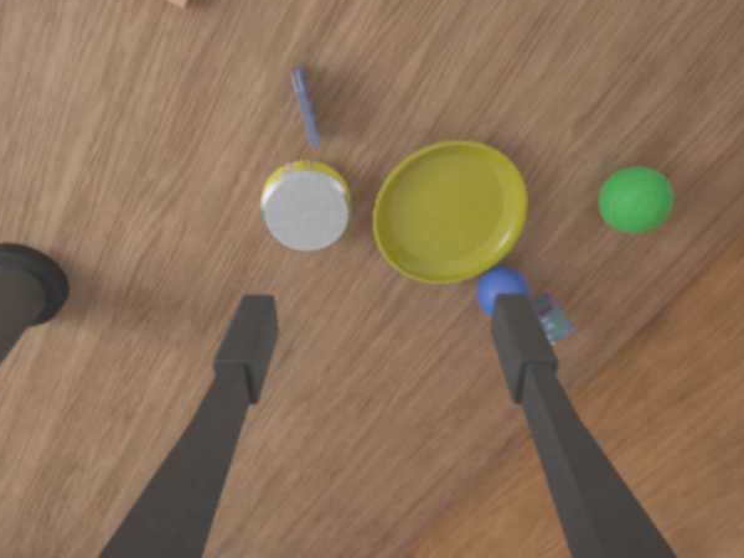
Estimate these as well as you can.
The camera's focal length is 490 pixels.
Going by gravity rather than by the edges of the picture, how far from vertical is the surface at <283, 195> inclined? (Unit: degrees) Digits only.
90
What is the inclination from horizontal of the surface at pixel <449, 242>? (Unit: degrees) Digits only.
0
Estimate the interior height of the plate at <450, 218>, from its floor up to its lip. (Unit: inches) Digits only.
0.6
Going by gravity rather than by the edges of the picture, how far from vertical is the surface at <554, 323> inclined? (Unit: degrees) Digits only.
0
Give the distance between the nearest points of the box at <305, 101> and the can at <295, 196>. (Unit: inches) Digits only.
0.9
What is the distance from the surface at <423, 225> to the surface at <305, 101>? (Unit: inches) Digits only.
7.0
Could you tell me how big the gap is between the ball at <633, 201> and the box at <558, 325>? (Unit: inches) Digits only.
4.2
